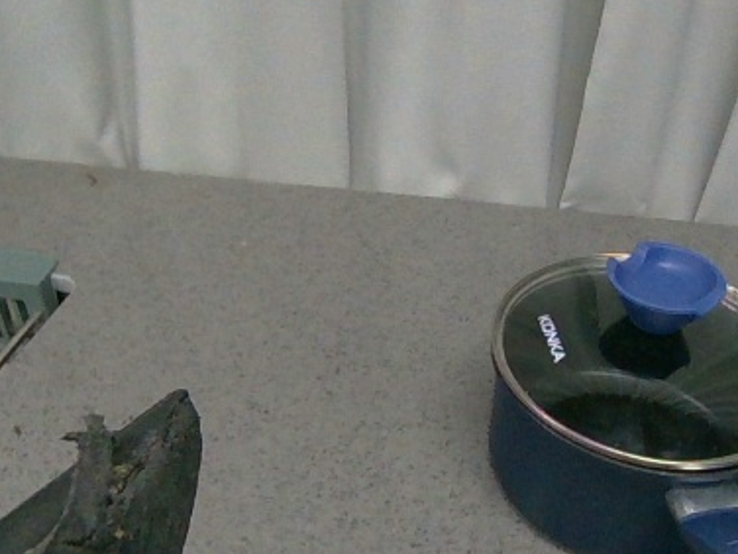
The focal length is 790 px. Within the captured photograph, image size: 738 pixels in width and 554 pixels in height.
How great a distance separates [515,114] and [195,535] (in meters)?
0.427

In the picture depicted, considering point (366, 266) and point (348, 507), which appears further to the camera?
point (366, 266)

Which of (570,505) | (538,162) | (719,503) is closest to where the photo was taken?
(719,503)

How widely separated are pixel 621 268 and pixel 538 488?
121 mm

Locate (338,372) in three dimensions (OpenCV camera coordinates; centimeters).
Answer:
(-1.9, 6.3, 52.8)

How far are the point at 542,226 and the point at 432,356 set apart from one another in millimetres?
209

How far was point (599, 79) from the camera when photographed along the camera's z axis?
62.2 centimetres

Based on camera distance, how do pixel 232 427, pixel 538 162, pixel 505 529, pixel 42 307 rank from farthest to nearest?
pixel 538 162, pixel 42 307, pixel 232 427, pixel 505 529

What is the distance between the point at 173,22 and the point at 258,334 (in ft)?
0.976

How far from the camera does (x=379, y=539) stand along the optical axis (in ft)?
1.358

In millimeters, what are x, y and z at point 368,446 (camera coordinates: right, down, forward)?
(0, 101, 470)

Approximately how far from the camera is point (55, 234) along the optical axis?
67.9 centimetres

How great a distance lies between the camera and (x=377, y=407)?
0.499m

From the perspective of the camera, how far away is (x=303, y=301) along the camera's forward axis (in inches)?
23.45

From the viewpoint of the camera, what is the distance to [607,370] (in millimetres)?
399

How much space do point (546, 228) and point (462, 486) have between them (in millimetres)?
309

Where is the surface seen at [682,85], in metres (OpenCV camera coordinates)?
(0.265, -0.162, 0.639)

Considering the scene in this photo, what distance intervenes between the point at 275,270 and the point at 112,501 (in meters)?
0.555

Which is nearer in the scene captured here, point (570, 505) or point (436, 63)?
point (570, 505)

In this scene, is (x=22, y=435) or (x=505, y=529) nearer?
(x=505, y=529)

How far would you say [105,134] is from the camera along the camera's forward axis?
76.3 centimetres

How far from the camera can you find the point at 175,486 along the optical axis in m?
0.092

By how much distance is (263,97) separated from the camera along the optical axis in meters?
0.705
